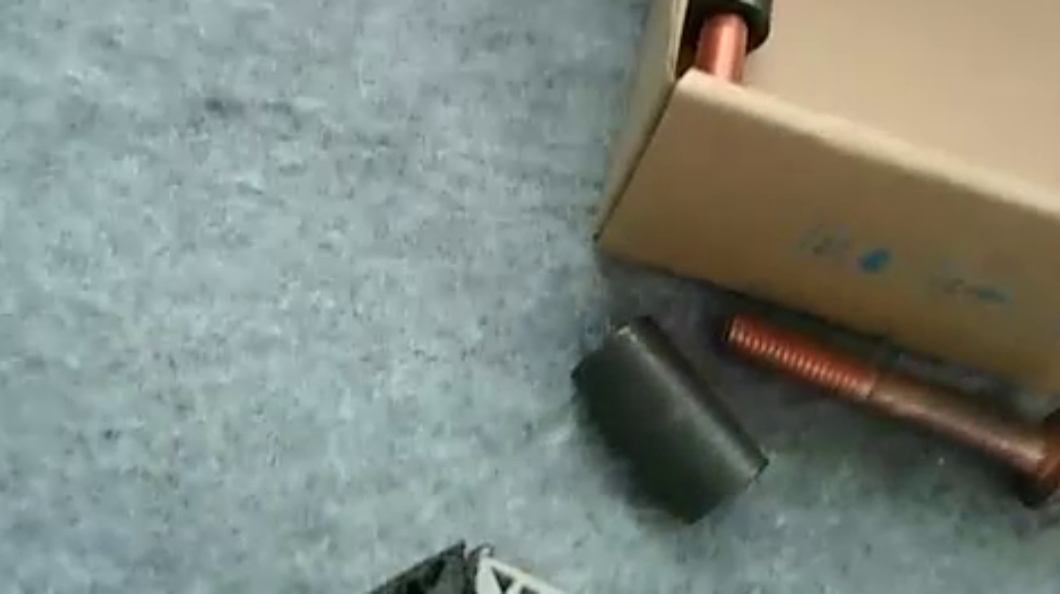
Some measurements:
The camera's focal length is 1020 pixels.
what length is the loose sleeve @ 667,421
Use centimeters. 3.4 centimeters end to end.
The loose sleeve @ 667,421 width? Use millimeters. Looks like 20 millimeters.
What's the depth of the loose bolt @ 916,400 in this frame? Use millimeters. About 189 millimeters.
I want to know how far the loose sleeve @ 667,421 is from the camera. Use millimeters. I'd say 172 millimeters.
